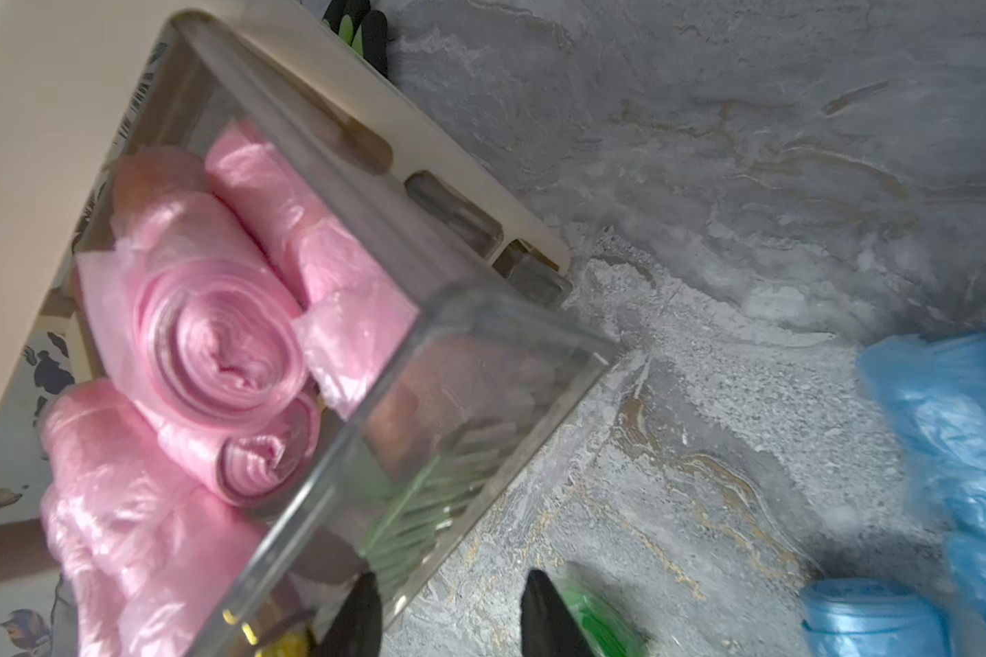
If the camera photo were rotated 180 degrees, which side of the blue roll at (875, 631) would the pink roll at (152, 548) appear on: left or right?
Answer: right
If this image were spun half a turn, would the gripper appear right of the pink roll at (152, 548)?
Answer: no
